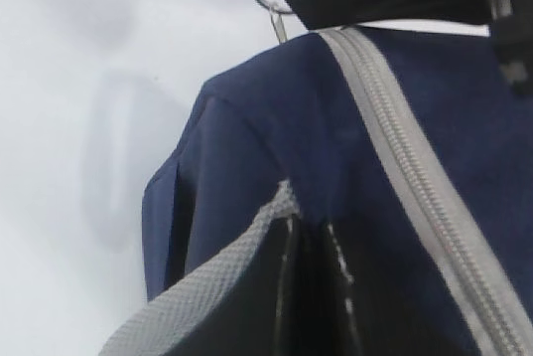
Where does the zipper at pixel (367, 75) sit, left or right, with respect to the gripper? right
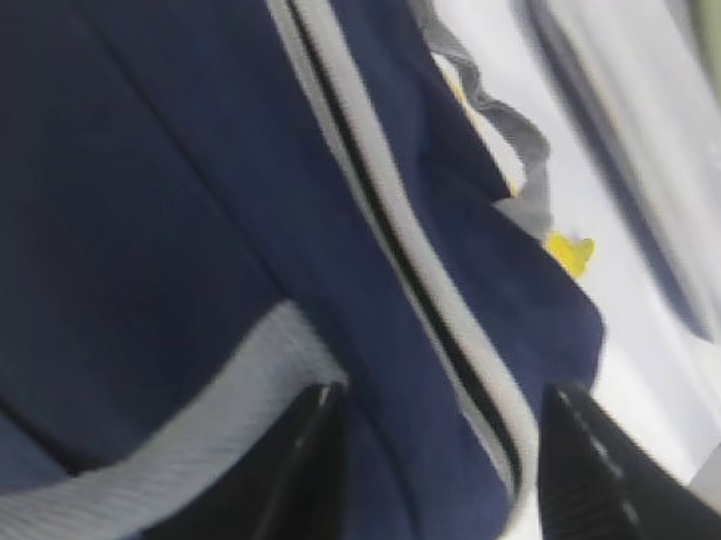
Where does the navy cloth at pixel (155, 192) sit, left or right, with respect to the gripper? left
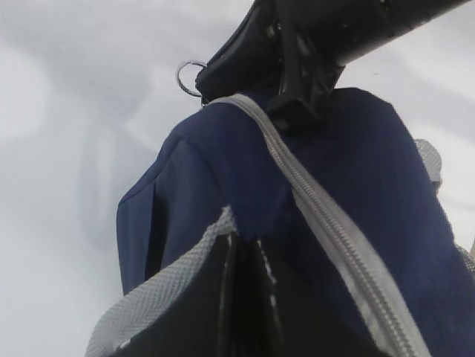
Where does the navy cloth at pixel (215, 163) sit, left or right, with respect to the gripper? left
